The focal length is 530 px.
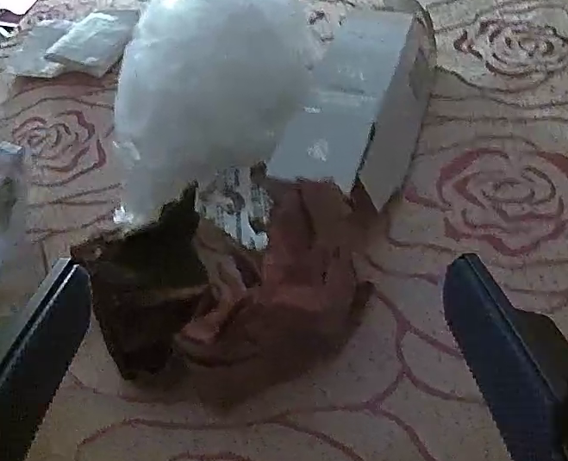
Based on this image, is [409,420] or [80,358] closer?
[409,420]

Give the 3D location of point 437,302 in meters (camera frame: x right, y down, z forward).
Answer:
(0.051, 0.025, 0.173)

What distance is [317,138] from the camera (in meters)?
0.18

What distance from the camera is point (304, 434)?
158mm

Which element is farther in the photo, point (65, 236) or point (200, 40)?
point (65, 236)

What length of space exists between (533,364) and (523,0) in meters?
0.24

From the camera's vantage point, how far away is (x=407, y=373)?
0.531ft

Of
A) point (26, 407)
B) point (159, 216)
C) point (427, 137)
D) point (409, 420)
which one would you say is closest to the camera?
point (26, 407)

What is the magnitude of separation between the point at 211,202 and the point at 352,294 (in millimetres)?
76

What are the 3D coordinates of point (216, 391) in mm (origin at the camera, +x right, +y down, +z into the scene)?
(-22, 54, 171)

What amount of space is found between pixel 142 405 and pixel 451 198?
13.4cm

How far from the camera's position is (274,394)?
0.549 feet

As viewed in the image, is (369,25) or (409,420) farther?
(369,25)

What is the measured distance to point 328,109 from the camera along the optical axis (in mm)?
188

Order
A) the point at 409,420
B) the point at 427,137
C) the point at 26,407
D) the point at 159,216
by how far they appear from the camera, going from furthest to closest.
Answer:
the point at 427,137, the point at 159,216, the point at 409,420, the point at 26,407

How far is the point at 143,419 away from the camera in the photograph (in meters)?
0.17

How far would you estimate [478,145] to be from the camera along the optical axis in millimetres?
206

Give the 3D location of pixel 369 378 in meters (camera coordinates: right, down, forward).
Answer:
(0.027, 0.048, 0.164)

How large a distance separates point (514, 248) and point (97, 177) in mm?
184

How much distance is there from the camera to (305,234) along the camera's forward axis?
15.6cm

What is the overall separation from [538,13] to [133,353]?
253 millimetres

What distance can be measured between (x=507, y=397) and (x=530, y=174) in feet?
0.43

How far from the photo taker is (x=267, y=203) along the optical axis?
0.661 feet
